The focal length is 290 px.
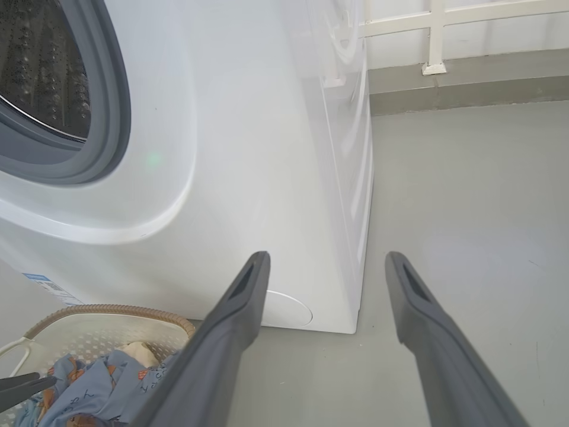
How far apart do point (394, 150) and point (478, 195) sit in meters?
0.238

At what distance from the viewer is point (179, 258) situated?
342 mm

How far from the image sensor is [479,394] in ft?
0.176

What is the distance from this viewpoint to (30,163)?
319 millimetres

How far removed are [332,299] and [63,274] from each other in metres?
0.419

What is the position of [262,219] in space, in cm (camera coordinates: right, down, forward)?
(-1.9, 0.5, 25.4)

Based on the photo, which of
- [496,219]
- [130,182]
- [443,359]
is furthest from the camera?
[496,219]

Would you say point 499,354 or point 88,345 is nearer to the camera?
point 499,354

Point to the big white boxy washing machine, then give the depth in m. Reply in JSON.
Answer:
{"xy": [235, 149], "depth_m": 0.207}

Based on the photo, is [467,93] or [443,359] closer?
[443,359]

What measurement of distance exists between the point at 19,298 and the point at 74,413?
1.566 feet

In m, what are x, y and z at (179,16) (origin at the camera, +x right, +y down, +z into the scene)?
(-0.057, -0.107, 0.162)

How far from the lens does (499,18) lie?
639 millimetres

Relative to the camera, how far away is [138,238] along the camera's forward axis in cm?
33.8

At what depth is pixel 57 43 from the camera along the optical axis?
0.464 metres

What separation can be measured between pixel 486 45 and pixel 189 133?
0.938 meters

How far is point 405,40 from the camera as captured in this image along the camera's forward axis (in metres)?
0.761

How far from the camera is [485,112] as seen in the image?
729 mm
